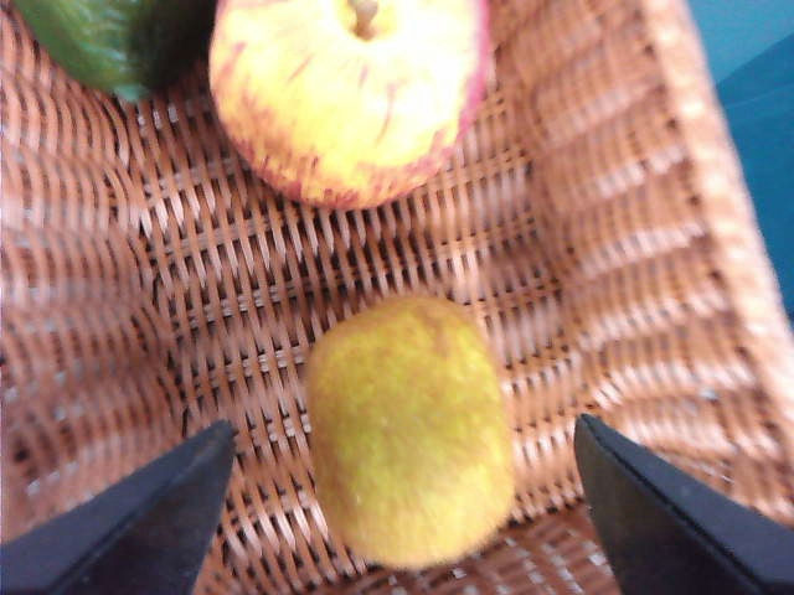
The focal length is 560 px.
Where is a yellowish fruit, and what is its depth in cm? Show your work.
Pixel: (410, 428)
Edges: (396, 296), (425, 567)
Apparent size = √((425 - 396)² + (567 - 296)²) = 273 px
Actual size ≈ 7.0 cm
Distance = focal length · actual size / apparent size = 560 · 7.0 / 273 = 14.4 cm
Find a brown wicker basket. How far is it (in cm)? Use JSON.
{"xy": [622, 248], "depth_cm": 17.0}
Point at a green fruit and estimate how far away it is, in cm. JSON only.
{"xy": [111, 45], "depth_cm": 14.8}
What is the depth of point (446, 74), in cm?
13.3
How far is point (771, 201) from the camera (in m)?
0.214
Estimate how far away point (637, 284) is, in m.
0.168
